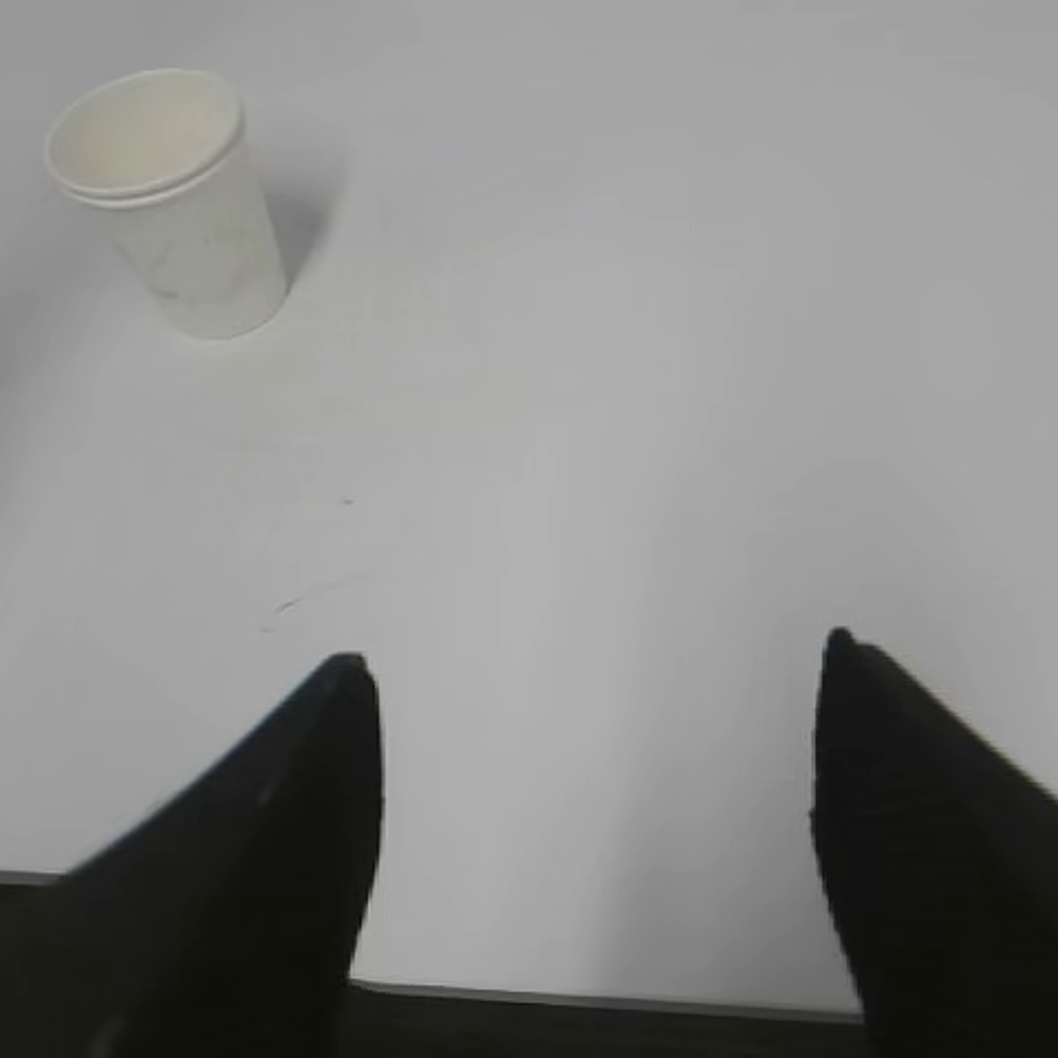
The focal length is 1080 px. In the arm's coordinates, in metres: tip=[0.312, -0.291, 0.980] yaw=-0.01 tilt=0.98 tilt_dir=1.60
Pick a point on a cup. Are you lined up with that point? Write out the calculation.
Cup: pixel (173, 199)
Going straight down, the gripper lands at: (637, 987)
Error right in the image ≈ -0.159 m
Error up in the image ≈ 0.260 m
Image right, in the arm's axes = (cos(yaw), sin(yaw)) = (cos(-0.01), sin(-0.01)) = (1.000, -0.010)
Image up, in the arm's axes = (-sin(yaw), cos(yaw)) = (0.010, 1.000)
Move = error right * image right + error up * image up = -0.159 * (1.000, -0.010) + 0.260 * (0.010, 1.000) = (-0.156, 0.262) m
Goal = tip + move = (0.312, -0.291) + (-0.156, 0.262) = (0.156, -0.029) m
Distance to move = sqrt((-0.156)^2 + 0.262^2) = 0.305 m
Lined up (within 0.02 m)? 0.305 >= 0.02, so no
